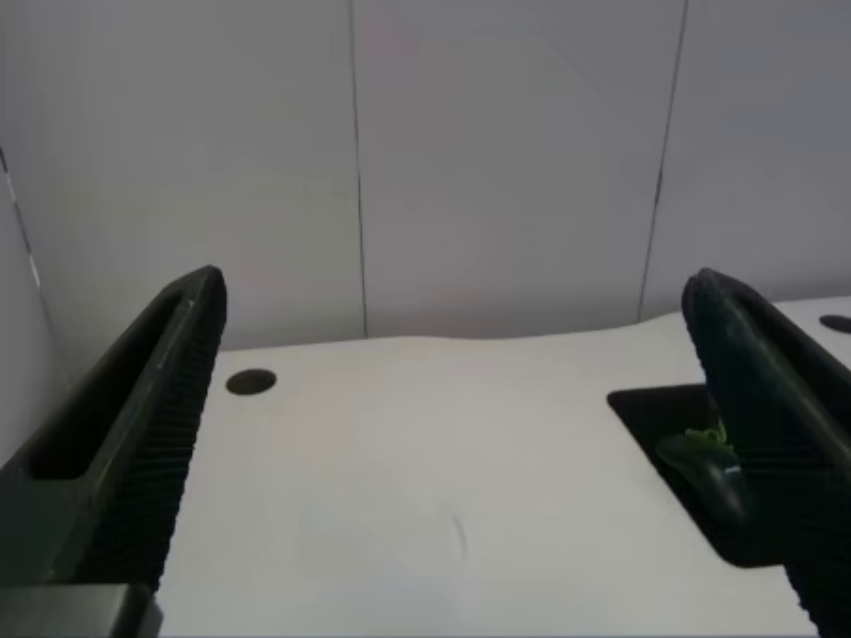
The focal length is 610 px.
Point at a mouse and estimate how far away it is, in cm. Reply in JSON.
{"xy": [702, 459], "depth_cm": 55.8}
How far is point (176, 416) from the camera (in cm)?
9.5
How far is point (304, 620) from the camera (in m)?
0.430
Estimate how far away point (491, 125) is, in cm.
76.3
